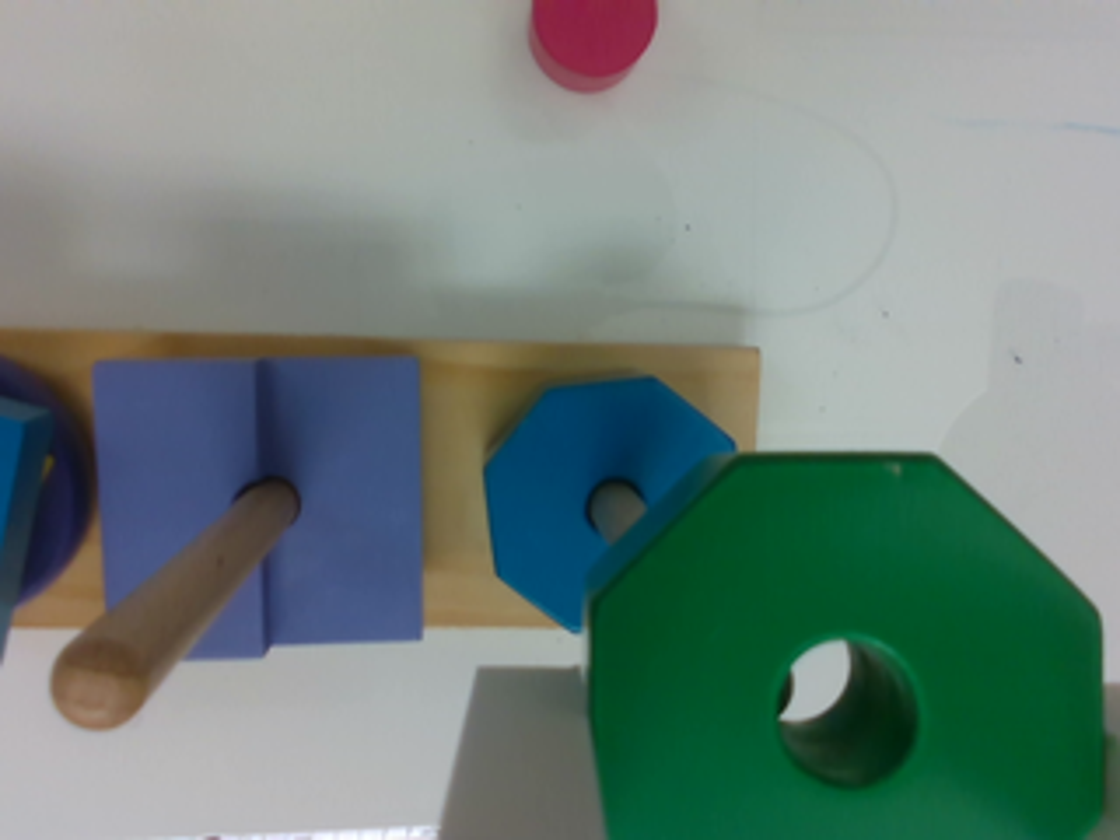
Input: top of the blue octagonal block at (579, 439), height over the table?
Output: approximately 50 mm
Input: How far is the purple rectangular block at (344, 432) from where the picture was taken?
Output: approximately 282 mm
